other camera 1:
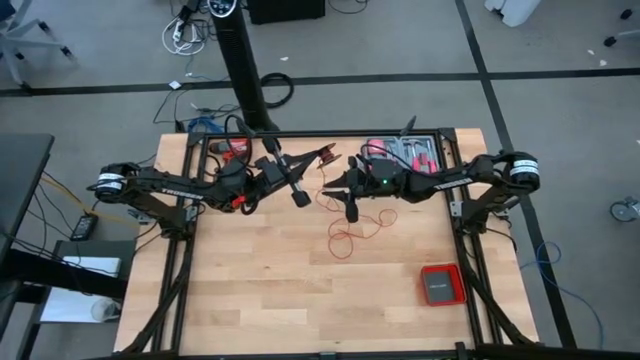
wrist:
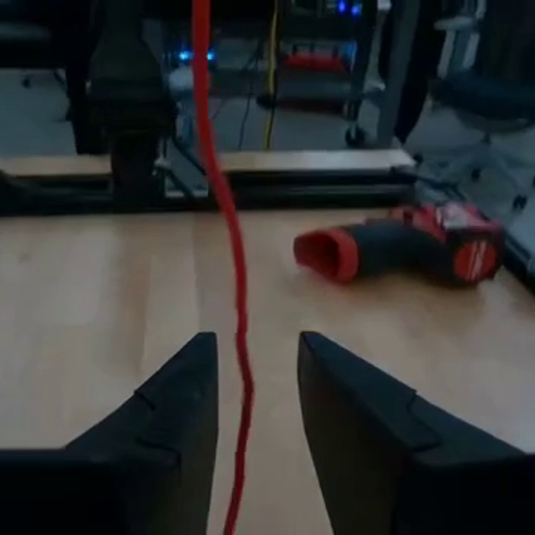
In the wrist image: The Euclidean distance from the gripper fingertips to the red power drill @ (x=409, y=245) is 35.6cm.
